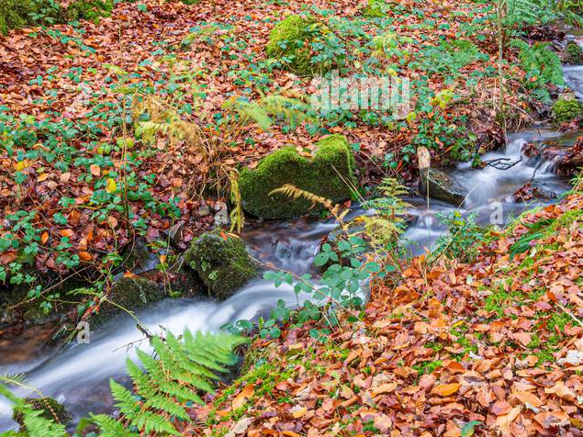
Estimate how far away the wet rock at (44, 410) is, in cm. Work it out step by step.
Endpoints: (12, 416), (71, 413)
Real size ≈ 37.5 cm
Apparent size = sqrt((71 - 12)^2 + (416 - 413)^2) = 59 px
Focal length ≈ 590 px
Depth = focal length * real size / apparent size = 590 * 37.5 / 59 = 375.0 cm
